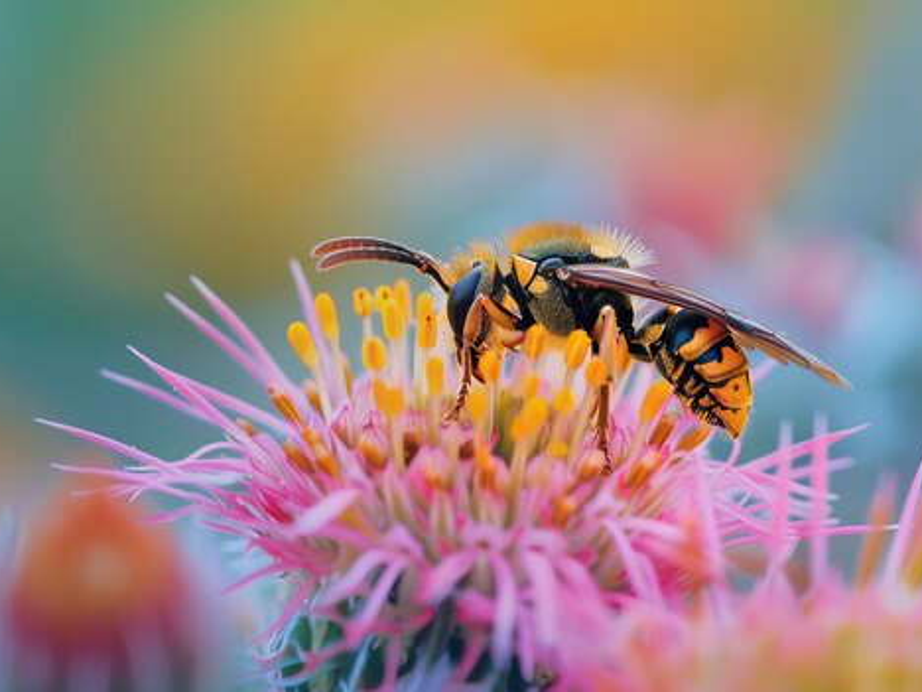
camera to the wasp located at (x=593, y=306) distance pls Around 8.9 cm
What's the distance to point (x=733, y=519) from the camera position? Around 7.7 cm
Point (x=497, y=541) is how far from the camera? Around 7.3 cm
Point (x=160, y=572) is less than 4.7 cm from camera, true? Nope
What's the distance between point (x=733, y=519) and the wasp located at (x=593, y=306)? Around 1.4 cm
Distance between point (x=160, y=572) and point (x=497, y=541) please Around 1.2 cm
